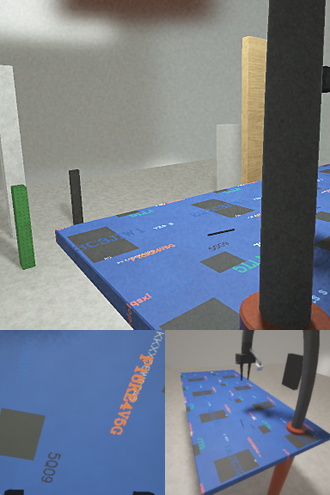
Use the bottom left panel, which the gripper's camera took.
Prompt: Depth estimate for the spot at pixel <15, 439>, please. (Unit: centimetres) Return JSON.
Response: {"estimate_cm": 29}

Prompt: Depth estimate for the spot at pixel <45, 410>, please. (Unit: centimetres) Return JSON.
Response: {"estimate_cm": 28}

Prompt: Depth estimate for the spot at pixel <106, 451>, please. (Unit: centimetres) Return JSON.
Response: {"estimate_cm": 32}

